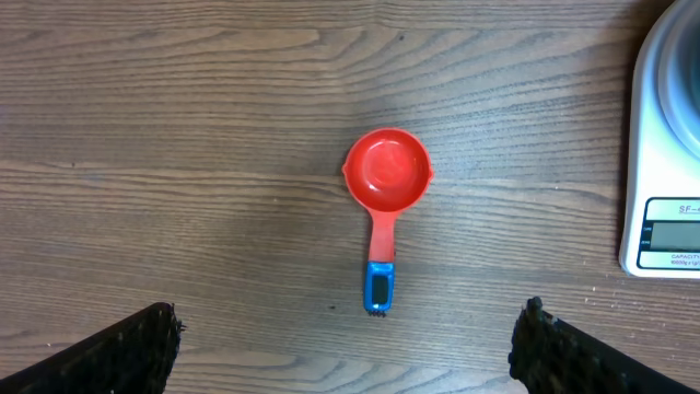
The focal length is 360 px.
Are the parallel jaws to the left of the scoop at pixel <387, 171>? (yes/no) Yes.
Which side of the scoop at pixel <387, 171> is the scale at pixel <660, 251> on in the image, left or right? Right.
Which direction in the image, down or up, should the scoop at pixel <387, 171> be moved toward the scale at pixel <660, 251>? Down.
